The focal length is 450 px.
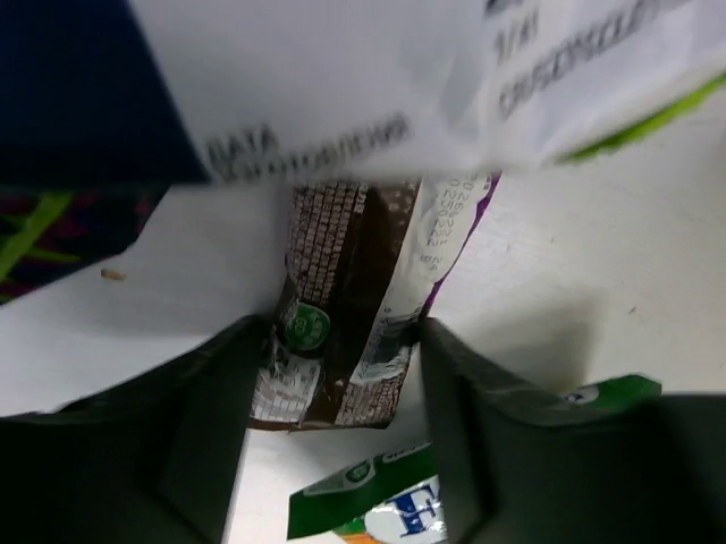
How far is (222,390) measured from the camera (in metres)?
0.106

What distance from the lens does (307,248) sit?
114mm

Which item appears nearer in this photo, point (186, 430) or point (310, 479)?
point (186, 430)

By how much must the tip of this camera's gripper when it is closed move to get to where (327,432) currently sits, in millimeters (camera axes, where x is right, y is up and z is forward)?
(-6, -48, 36)

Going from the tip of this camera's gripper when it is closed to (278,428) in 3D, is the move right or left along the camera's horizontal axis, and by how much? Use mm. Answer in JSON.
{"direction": "left", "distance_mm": 20}

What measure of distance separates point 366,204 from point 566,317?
10.4 centimetres

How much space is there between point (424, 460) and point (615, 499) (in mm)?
132

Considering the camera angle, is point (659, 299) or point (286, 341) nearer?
point (286, 341)

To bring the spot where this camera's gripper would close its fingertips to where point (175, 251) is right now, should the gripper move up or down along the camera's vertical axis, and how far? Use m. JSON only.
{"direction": "up", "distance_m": 0.024}

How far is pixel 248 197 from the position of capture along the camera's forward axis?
12.7cm

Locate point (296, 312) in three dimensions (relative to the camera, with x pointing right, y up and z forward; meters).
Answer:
(-0.016, -0.010, 0.123)

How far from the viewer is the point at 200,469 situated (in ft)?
0.302

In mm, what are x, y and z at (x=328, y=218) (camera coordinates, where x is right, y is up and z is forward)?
(-6, 14, 109)

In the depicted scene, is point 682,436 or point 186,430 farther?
point 186,430

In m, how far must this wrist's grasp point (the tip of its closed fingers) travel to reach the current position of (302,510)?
0.072

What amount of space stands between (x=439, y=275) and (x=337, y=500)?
0.095 m

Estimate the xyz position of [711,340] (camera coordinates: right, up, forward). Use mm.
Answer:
(152, -27, 187)

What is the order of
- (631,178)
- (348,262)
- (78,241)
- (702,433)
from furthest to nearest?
1. (631,178)
2. (348,262)
3. (78,241)
4. (702,433)

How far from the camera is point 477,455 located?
0.075m

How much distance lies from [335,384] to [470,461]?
2.49 inches

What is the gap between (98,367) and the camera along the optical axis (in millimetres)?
152

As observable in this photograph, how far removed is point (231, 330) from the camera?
4.97 inches

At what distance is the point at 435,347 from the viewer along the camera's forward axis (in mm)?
114

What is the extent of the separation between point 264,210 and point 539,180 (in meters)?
0.084

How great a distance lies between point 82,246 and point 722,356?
0.796 ft

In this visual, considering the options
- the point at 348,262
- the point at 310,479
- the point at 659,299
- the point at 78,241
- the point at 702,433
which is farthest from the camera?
the point at 310,479

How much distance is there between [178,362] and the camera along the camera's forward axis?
0.100 m
